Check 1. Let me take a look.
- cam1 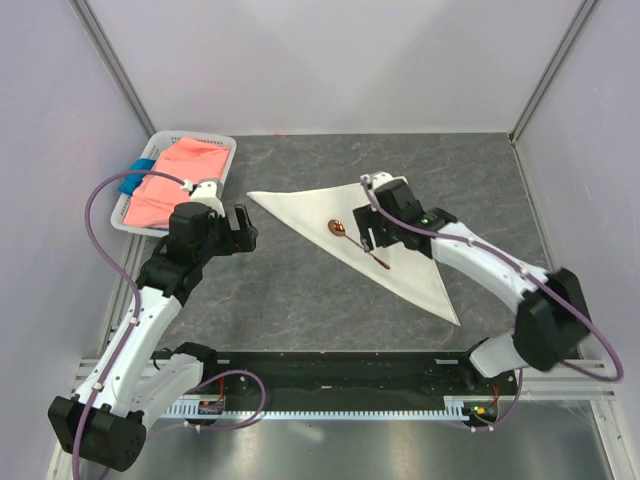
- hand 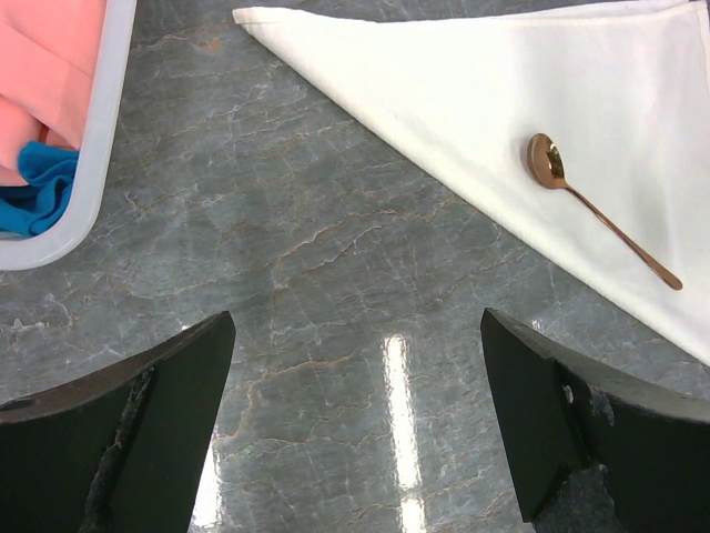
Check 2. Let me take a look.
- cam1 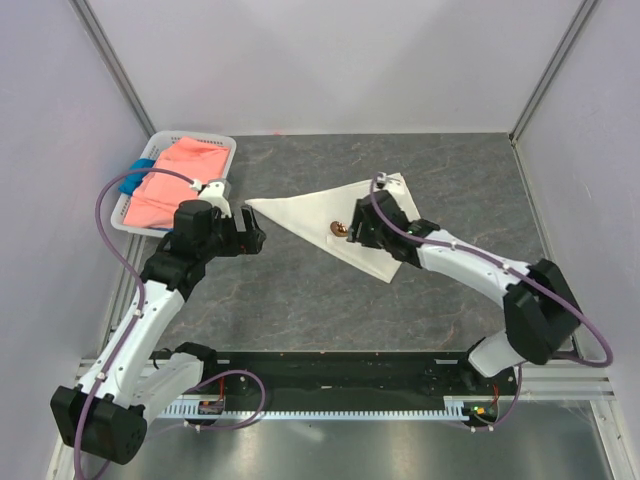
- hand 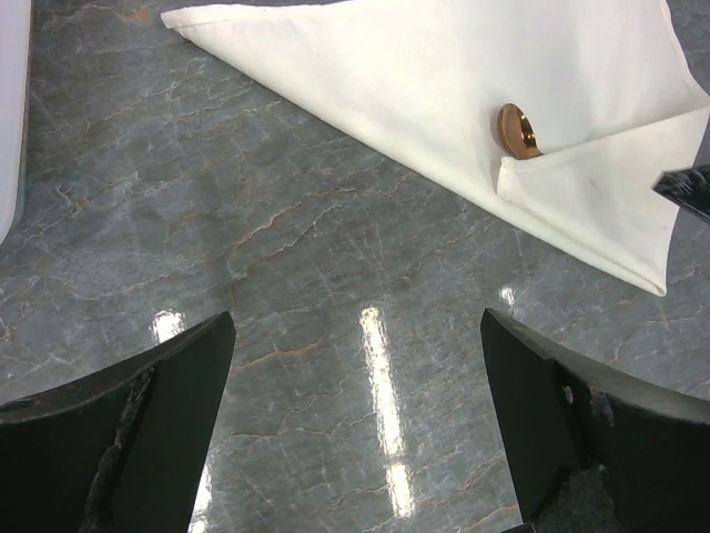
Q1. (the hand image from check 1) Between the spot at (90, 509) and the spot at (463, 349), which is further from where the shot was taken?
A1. The spot at (463, 349)

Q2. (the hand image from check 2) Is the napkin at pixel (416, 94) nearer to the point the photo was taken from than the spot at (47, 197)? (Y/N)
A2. N

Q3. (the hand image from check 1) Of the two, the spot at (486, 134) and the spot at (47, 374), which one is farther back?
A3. The spot at (486, 134)

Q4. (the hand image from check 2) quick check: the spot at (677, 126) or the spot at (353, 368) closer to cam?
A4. The spot at (353, 368)

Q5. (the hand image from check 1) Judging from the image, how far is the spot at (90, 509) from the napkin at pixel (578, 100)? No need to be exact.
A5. 471 mm

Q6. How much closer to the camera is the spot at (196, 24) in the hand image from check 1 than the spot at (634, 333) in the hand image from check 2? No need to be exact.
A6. 67 mm

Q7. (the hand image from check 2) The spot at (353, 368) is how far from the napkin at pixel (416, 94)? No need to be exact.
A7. 229 mm

